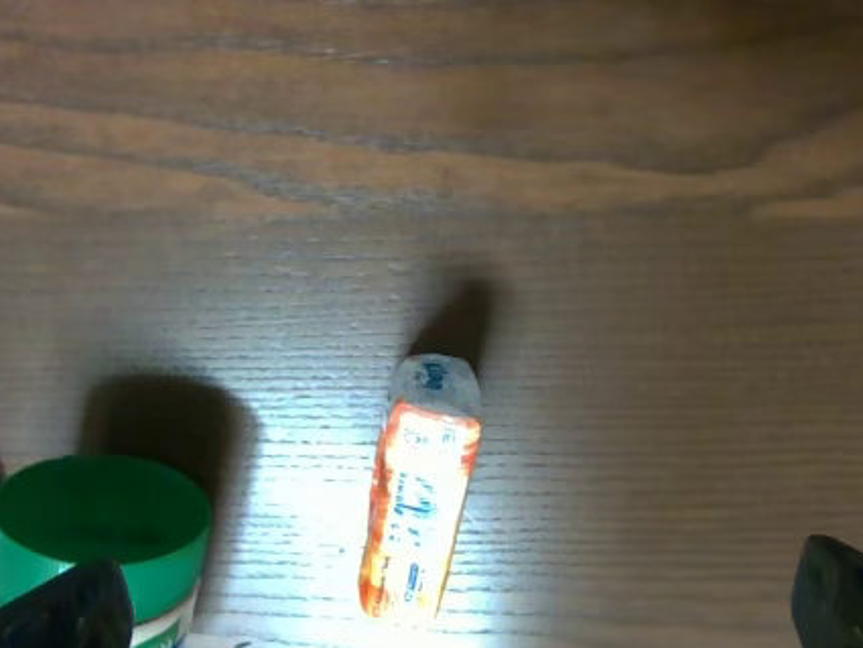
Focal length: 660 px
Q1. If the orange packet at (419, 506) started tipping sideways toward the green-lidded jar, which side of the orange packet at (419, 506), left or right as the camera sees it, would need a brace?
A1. Left.

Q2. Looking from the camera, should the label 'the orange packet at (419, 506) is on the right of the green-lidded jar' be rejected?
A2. No.

